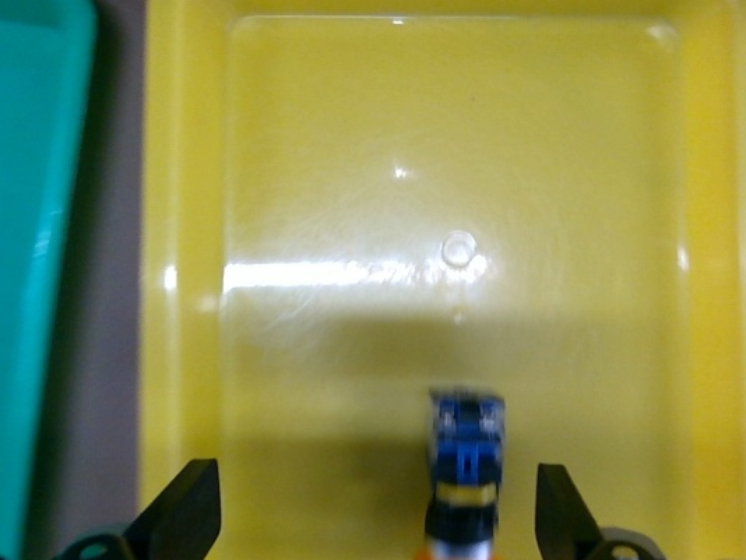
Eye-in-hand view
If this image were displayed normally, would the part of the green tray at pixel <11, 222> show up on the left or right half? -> Left.
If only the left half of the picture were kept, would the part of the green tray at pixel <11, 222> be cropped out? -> No.
